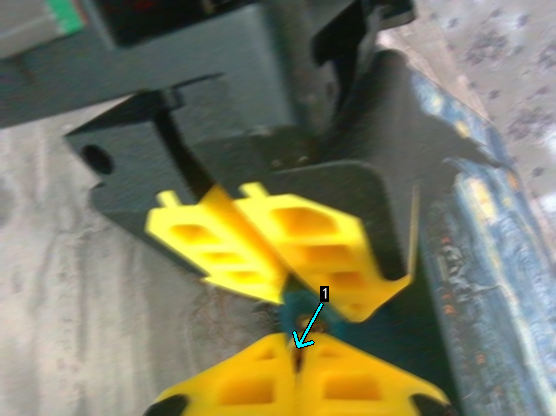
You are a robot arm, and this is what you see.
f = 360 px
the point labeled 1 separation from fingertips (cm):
1.1
